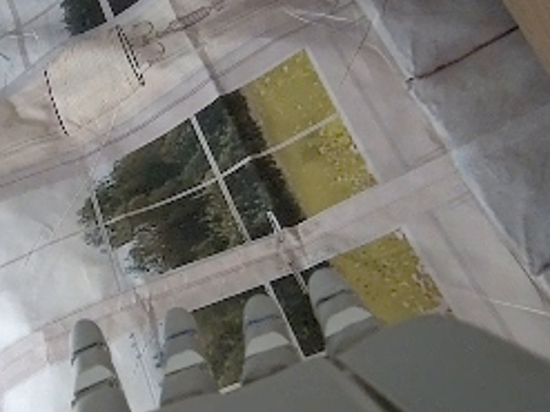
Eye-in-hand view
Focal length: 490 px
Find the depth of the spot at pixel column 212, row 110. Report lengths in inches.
It's 21.8 inches away.
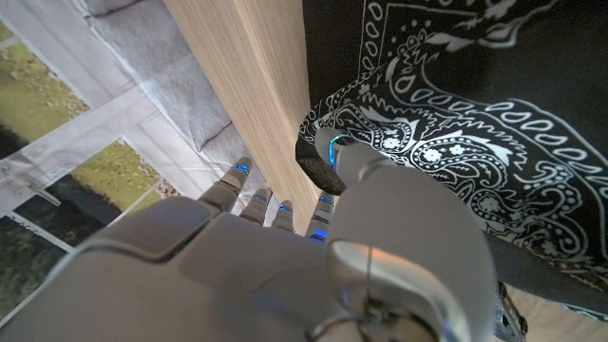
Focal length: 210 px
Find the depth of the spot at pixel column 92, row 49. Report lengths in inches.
It's 10.1 inches away.
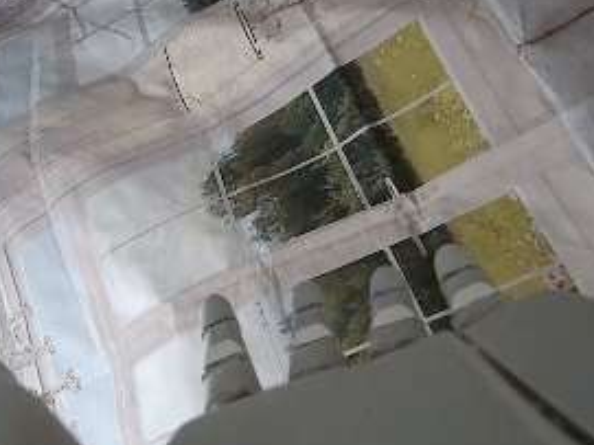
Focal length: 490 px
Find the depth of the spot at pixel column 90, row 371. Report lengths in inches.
It's 20.4 inches away.
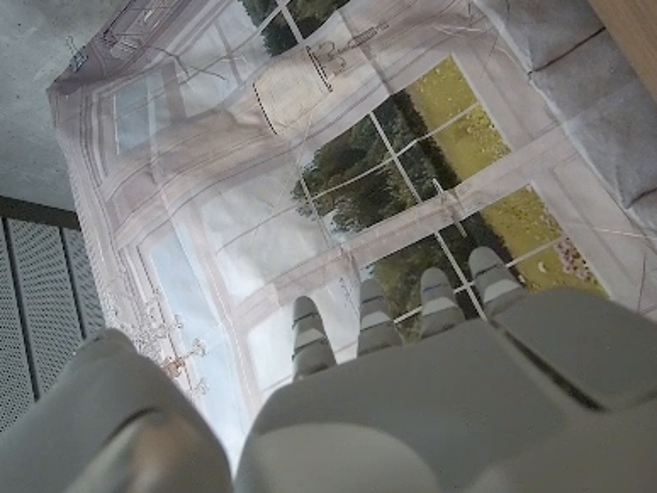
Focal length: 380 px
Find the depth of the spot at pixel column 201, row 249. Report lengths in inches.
It's 22.2 inches away.
